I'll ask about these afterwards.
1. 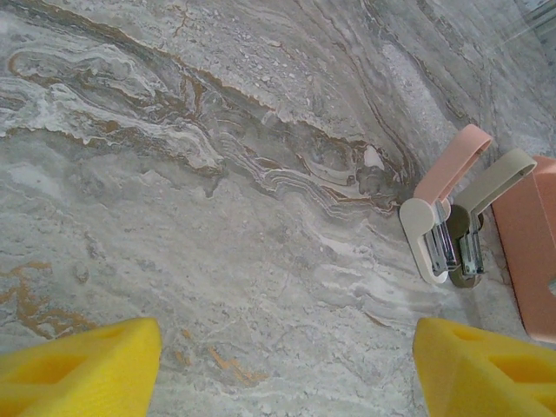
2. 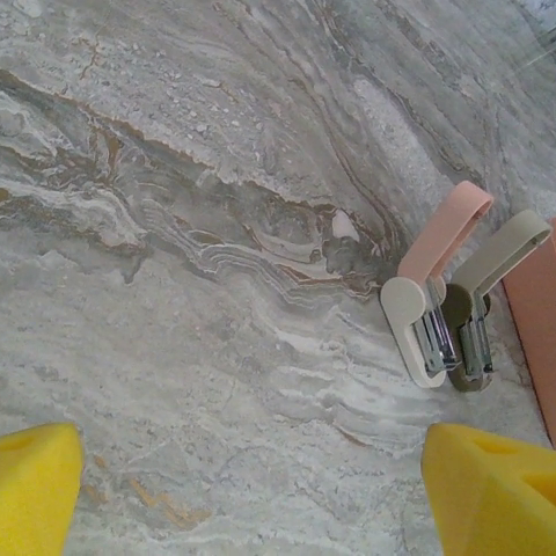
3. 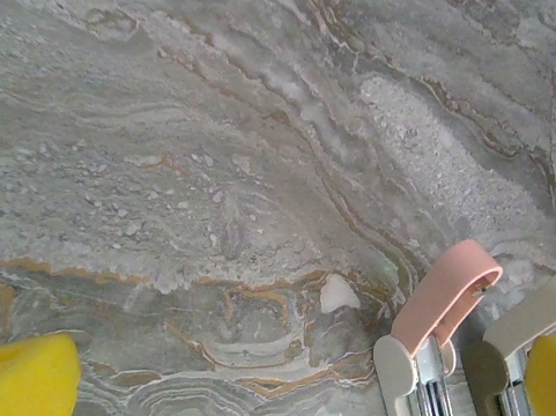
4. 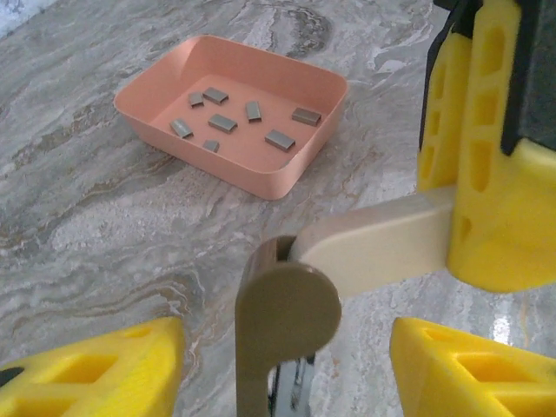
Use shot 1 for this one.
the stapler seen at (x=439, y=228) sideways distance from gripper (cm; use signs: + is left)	-10.7
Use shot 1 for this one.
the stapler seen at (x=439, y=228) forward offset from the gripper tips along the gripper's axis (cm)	14.2
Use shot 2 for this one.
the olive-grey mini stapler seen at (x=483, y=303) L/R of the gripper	right
